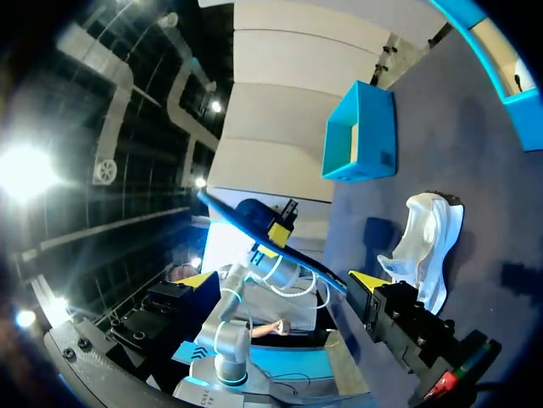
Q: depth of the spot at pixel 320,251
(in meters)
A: around 2.14m
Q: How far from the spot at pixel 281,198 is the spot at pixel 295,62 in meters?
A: around 1.69m
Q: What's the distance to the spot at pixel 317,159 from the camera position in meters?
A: around 2.05m
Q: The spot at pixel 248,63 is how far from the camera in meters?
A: around 1.65m
